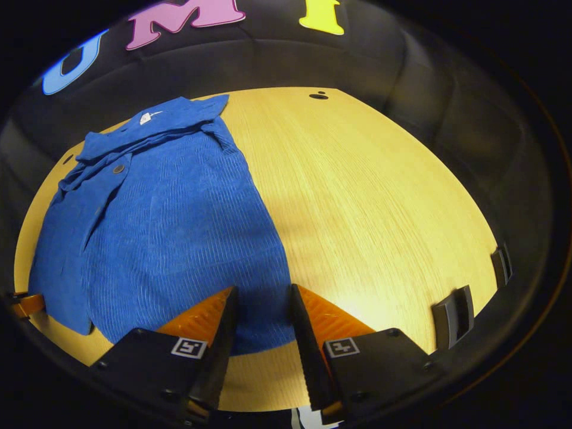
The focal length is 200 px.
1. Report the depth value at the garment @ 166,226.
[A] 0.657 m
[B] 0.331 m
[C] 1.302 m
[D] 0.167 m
[D] 0.167 m
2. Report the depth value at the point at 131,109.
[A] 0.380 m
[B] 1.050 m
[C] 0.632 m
[A] 0.380 m
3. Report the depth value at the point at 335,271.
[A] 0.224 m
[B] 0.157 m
[B] 0.157 m
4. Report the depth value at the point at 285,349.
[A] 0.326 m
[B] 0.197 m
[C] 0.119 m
[C] 0.119 m
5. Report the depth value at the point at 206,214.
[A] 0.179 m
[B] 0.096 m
[A] 0.179 m
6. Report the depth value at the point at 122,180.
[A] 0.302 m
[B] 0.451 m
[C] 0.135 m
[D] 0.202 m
[D] 0.202 m
